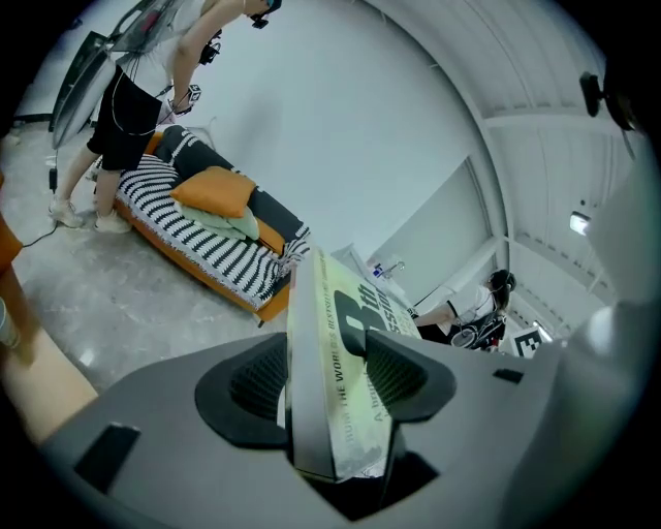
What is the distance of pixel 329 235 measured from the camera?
4.591 ft

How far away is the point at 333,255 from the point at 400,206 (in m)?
0.80

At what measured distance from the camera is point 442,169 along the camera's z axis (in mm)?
1190

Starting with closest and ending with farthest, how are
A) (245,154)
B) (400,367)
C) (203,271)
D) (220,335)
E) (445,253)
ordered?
(400,367), (203,271), (220,335), (245,154), (445,253)

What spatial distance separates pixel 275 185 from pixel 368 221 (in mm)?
858

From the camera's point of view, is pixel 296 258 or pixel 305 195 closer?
pixel 296 258

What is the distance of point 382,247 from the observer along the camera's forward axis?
1.71 metres

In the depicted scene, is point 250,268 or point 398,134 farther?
point 398,134

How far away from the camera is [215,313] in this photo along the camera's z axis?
825 mm

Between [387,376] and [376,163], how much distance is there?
1420 millimetres

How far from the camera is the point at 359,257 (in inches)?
50.17

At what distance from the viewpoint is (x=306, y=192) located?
1.20m

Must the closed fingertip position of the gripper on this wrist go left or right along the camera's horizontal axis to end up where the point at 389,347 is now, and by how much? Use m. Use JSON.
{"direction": "right", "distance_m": 0.023}

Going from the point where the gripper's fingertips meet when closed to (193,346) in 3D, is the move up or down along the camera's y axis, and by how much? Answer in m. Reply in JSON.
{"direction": "down", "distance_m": 0.390}

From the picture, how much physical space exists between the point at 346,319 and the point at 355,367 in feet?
0.11

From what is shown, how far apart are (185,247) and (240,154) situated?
0.86m

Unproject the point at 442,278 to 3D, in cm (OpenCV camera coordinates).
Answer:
(182.7, 28.8, 216.4)

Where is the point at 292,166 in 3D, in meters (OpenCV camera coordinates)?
(-0.278, -0.729, 1.088)

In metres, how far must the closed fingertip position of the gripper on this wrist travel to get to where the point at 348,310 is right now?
0.02

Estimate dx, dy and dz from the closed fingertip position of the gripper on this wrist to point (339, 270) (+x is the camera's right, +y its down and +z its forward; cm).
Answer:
(0.1, -4.5, 2.5)

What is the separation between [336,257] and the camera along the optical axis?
1520 mm

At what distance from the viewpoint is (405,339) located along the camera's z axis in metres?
0.07

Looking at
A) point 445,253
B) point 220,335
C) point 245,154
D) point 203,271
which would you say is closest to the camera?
point 203,271

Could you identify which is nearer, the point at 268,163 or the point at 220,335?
the point at 220,335

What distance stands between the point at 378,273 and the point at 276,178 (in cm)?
109.9

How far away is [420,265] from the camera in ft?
6.38

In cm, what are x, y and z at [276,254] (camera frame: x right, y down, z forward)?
(-38.3, -4.3, 110.6)
